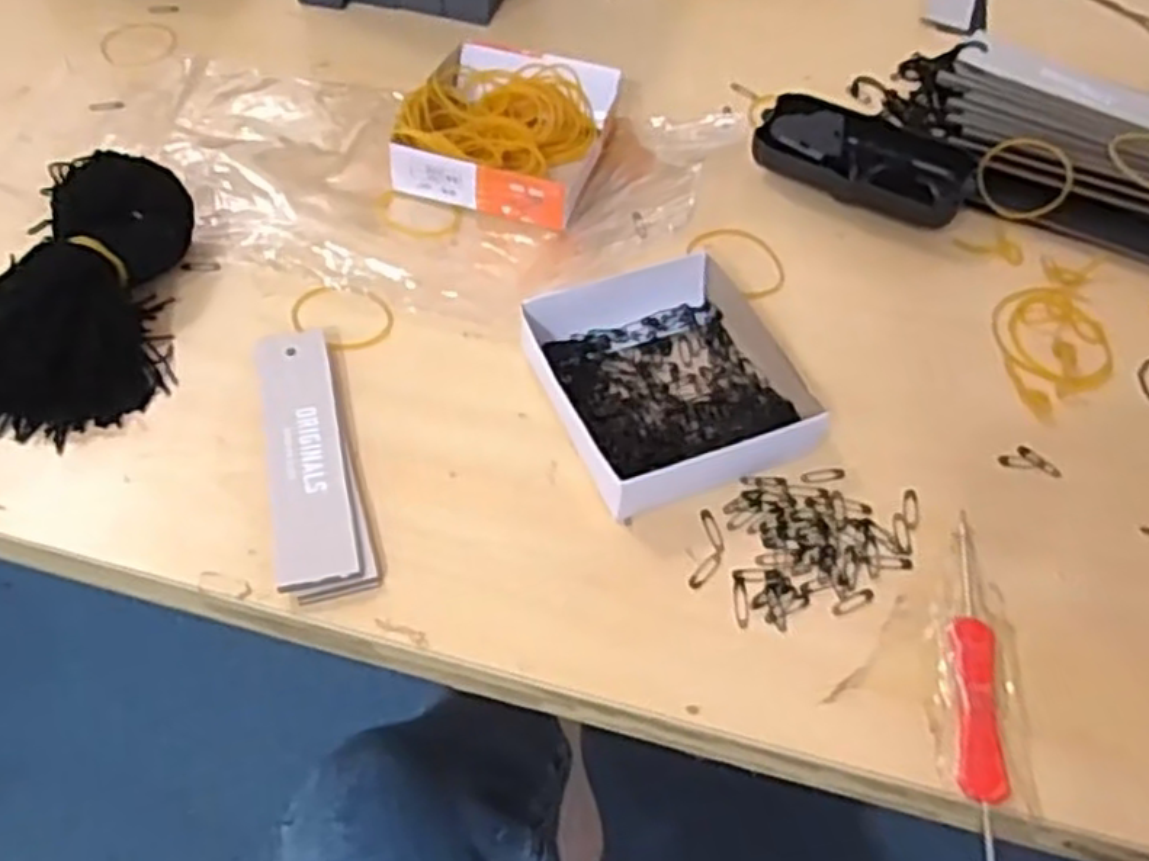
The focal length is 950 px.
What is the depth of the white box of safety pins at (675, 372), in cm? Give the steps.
Opposite edges: (617, 275), (723, 485)
True size ≈ 10.6 cm
Size in pixels = √((723 - 617)² + (485 - 275)²) = 235 px
Distance from the camera = focal length × true size / size in pixels = 950 × 10.6 / 235 = 42.9 cm
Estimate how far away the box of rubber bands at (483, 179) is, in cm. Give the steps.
Opposite edges: (396, 116), (594, 167)
True size ≈ 11.2 cm
Size in pixels = √((594 - 396)² + (167 - 116)²) = 204 px
Distance from the camera = focal length × true size / size in pixels = 950 × 11.2 / 204 = 52.2 cm
